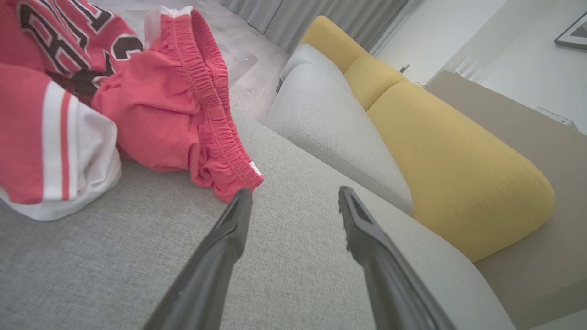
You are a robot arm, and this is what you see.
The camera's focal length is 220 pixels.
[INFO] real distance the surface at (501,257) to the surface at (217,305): 103.3 centimetres.
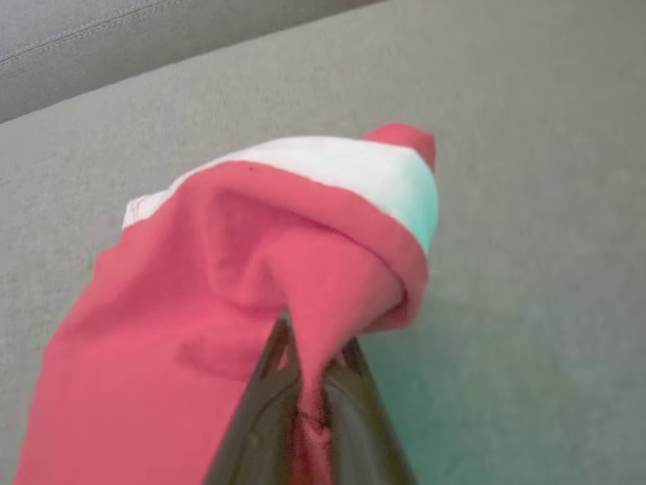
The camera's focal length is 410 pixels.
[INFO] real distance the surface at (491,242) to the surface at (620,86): 10.7 centimetres.
